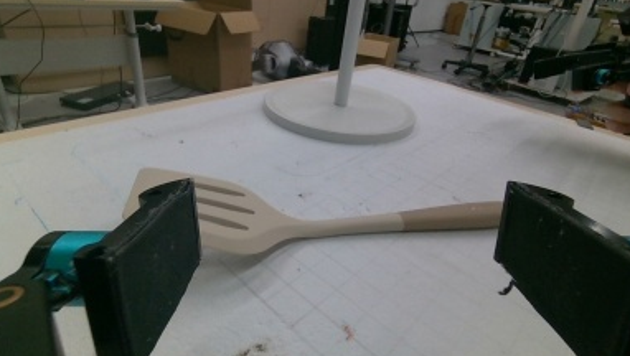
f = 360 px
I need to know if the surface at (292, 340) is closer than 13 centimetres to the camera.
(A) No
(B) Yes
A
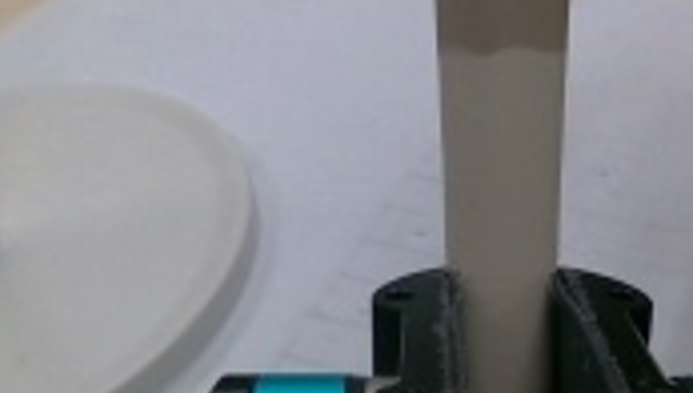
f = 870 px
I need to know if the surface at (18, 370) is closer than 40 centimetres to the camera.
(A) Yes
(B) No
A
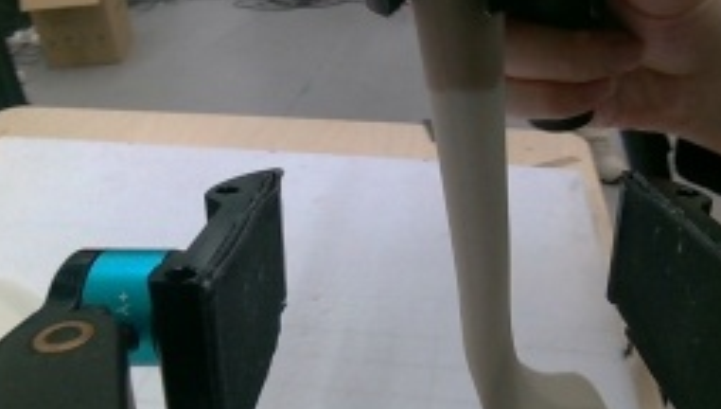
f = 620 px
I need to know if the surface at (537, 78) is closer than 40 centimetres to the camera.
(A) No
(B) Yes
B
